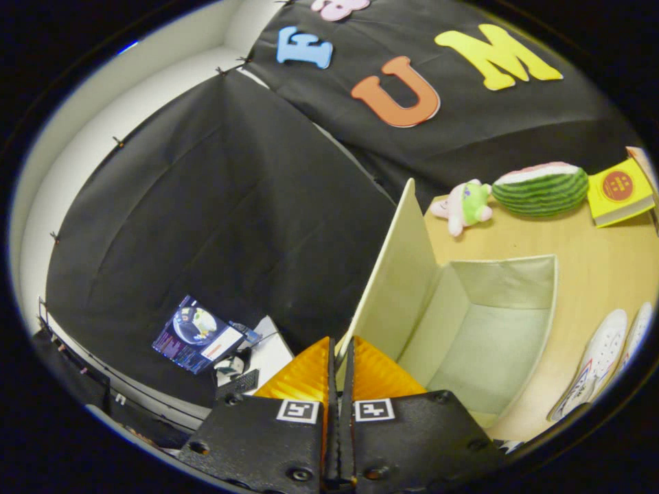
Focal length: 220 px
Operator: Which of the two, point [204, 217] or point [314, 309], is further from the camera?
Robot: point [314, 309]
Operator: Which of the two, point [259, 308] or point [456, 240], is further from the camera?
Robot: point [259, 308]
Operator: Which of the two, point [332, 272] or point [262, 175], is further from the camera?
Robot: point [332, 272]
Operator: Looking at this photo, what's the depth of point [485, 195]? (in inches)
Robot: 19.6 inches
Operator: How much distance lies between point [332, 272] and point [204, 217], point to point? (in inches)
Robot: 26.8 inches
